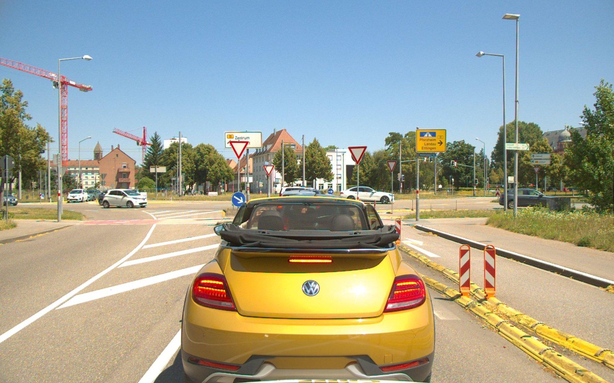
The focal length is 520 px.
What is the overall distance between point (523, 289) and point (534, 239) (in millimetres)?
7118

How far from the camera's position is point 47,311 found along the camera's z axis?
6702 mm

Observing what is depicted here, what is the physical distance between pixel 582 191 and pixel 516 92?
6.79 meters

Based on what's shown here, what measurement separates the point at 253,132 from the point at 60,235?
32.6 ft

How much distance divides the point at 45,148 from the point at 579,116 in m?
33.9

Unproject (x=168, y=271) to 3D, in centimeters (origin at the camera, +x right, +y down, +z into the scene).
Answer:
(-273, 151, 980)

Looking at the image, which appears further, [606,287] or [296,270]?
[606,287]

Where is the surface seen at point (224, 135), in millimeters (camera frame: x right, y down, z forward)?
(-4268, -2465, 25307)

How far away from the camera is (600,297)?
25.0ft

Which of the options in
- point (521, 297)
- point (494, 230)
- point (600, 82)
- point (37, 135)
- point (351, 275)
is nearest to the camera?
point (351, 275)

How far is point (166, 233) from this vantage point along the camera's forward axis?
1875cm

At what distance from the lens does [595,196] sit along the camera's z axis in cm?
2364

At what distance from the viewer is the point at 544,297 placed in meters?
7.48

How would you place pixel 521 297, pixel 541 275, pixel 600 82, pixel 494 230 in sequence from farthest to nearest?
1. pixel 600 82
2. pixel 494 230
3. pixel 541 275
4. pixel 521 297

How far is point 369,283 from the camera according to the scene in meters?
3.34

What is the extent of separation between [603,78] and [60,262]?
23236 millimetres

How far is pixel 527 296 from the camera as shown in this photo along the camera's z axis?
7585 mm

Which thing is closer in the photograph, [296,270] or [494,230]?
[296,270]

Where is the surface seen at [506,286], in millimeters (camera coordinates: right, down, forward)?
(3126, 1501, 8286)

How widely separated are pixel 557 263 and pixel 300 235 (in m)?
8.28

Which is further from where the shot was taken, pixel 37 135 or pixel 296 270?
pixel 37 135

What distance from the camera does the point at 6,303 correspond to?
7.15m

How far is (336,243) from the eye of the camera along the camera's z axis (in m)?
3.63
